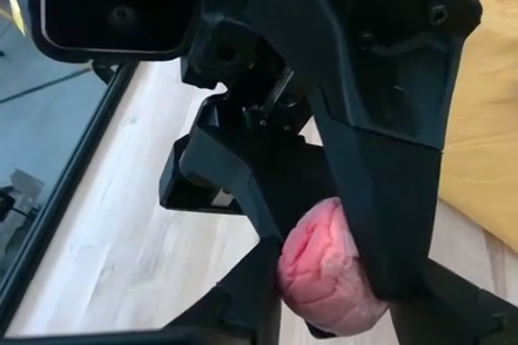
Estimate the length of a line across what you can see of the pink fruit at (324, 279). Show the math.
Real size: about 2.7 cm
Opposite edges: (298, 221), (350, 334)
Apparent size = sqrt((350 - 298)^2 + (334 - 221)^2) = 124 px
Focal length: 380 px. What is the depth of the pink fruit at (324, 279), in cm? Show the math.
Distance = focal length * real size / apparent size = 380 * 2.7 / 124 = 8.3 cm
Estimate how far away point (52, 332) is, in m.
0.380
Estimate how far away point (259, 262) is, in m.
0.088
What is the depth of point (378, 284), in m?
0.077
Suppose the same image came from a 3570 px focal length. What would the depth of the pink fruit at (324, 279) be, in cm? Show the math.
Distance = focal length * real size / apparent size = 3570 * 2.7 / 124 = 77.7 cm
